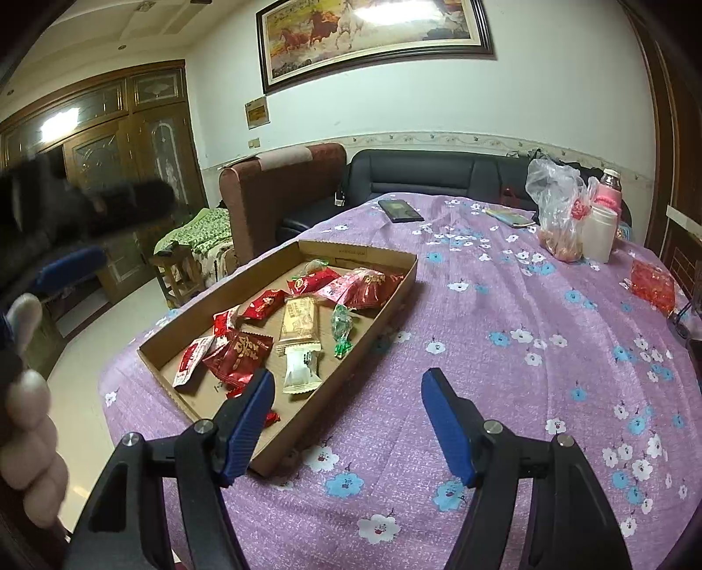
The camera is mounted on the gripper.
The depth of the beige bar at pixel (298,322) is 286 millimetres.
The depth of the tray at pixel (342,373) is 214 millimetres.
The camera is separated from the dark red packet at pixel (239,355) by 232 millimetres.
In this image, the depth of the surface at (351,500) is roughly 142 millimetres.
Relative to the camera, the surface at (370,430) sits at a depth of 189 millimetres.
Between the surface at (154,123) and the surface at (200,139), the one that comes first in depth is the surface at (154,123).
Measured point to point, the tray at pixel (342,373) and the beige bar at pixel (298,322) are 94 millimetres apart.
